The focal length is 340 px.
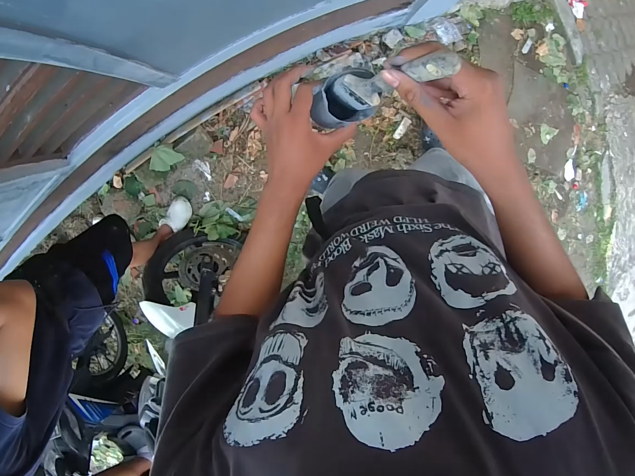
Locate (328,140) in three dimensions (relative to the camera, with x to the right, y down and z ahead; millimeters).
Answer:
(14, -122, 408)

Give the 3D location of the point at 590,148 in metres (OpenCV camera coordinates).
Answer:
(1.553, -0.549, 1.405)

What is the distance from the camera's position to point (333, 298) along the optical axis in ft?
1.104

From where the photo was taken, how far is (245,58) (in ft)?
3.063

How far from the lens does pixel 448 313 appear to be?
0.859 ft

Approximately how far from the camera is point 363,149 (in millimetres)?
1414

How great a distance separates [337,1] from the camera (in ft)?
2.309

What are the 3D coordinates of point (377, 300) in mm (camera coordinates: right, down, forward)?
(57, 59, 315)

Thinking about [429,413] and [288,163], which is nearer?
[429,413]

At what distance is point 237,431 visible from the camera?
0.704ft

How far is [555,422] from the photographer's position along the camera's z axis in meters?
0.152

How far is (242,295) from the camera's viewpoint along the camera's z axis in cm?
43.2

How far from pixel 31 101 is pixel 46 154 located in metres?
0.313

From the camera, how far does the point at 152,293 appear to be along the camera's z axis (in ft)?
3.815

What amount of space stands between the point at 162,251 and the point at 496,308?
1331 mm

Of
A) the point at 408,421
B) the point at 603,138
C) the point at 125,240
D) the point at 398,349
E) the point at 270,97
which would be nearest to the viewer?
the point at 408,421

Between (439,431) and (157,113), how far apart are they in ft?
3.746

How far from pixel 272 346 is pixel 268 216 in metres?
0.192

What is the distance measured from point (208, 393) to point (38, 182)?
35.46 inches

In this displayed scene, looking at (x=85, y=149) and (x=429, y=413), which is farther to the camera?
(x=85, y=149)

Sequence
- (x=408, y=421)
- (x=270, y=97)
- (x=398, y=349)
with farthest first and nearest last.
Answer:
(x=270, y=97)
(x=398, y=349)
(x=408, y=421)

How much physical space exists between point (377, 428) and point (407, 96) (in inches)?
9.87
